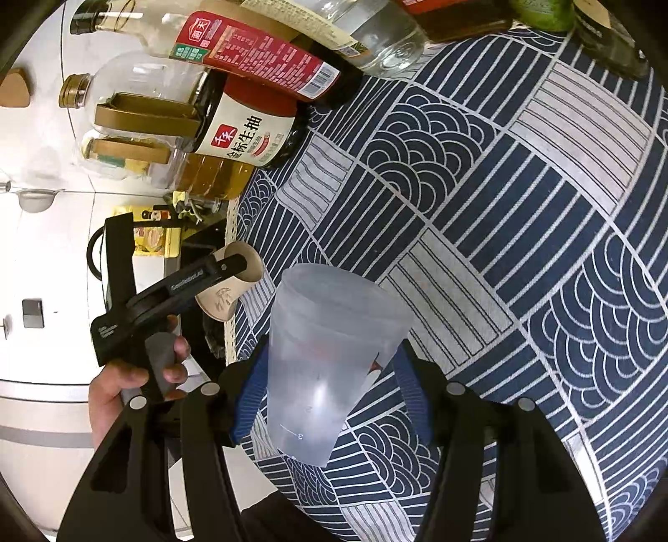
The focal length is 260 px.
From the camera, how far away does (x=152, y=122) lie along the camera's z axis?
5.44 inches

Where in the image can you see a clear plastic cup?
[330,355]

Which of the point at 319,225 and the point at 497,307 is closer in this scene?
the point at 497,307

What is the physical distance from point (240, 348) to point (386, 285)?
0.785 feet

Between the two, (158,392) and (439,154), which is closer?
(439,154)

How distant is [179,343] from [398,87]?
273 mm

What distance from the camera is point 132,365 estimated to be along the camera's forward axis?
0.140 m

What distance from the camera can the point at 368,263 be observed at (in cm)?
17.1

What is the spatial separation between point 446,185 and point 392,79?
10.2 cm

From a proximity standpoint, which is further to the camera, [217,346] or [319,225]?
[217,346]

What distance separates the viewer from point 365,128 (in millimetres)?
170

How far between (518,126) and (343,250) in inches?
5.74

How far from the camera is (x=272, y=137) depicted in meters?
0.211

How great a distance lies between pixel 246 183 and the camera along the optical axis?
0.315 meters

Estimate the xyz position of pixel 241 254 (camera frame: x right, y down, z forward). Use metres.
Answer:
(-0.094, -0.023, 0.256)

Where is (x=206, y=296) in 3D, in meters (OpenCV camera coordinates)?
(-0.147, 0.024, 0.276)

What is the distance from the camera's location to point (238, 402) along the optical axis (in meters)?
0.071

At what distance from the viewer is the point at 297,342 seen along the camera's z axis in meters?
0.088
